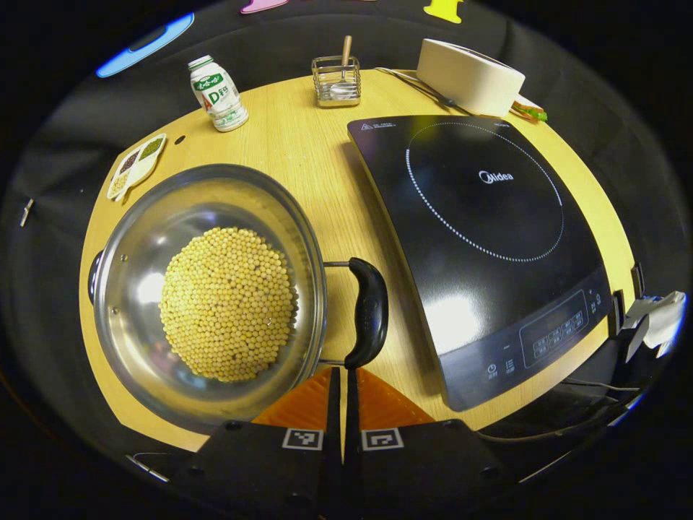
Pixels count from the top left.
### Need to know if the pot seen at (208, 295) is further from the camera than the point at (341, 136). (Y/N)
N

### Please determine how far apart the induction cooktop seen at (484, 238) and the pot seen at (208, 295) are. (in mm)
roughly 272 millimetres

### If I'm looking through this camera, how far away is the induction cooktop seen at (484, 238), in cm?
roughly 17.0 centimetres

